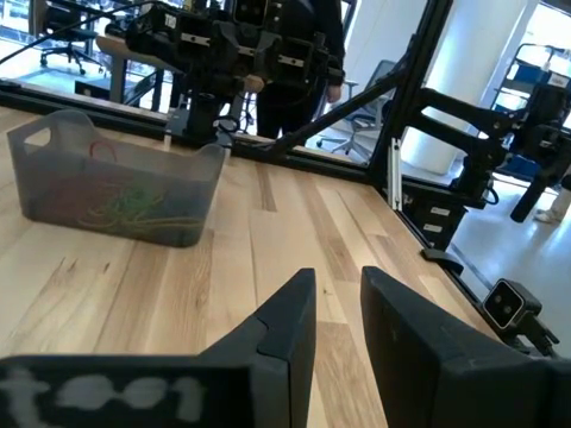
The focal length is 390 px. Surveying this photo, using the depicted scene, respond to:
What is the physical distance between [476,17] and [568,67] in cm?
153.3

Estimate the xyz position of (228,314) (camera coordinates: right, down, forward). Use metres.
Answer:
(-0.049, 0.089, 0.341)

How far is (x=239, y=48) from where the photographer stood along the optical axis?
0.516m

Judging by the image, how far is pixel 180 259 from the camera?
39.8 cm

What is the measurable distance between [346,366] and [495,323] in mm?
212

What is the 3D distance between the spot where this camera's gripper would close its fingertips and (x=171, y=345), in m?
0.228

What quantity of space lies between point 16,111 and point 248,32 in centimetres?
42.3

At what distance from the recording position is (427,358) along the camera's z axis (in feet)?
0.201

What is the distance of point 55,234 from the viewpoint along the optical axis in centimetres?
38.4

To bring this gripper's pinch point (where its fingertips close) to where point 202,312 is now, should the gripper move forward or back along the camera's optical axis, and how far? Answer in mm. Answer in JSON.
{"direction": "forward", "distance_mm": 228}

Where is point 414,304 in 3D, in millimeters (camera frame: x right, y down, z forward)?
(27, 19, 78)

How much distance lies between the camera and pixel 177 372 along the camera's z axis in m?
0.035

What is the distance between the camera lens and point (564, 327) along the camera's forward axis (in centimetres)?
203.7

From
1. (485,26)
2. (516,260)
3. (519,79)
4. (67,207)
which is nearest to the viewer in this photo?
(67,207)

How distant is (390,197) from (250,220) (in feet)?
1.070

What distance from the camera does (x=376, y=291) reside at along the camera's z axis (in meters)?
0.087

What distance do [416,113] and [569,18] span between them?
4.368 m

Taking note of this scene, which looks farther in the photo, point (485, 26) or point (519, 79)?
point (519, 79)

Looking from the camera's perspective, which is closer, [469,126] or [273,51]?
[273,51]

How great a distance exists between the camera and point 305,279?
0.095 meters

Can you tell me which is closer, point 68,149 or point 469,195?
point 68,149

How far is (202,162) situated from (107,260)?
0.202m

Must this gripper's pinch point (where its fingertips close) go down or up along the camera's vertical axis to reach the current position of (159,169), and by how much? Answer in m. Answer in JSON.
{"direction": "up", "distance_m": 0.079}

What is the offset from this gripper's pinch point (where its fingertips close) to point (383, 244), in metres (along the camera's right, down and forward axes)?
(0.127, 0.024, 0.447)

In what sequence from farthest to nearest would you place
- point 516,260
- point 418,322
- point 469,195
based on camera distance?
1. point 516,260
2. point 469,195
3. point 418,322

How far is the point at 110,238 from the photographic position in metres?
0.402

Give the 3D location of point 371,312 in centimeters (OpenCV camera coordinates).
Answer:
(2.1, 2.3, 9.1)
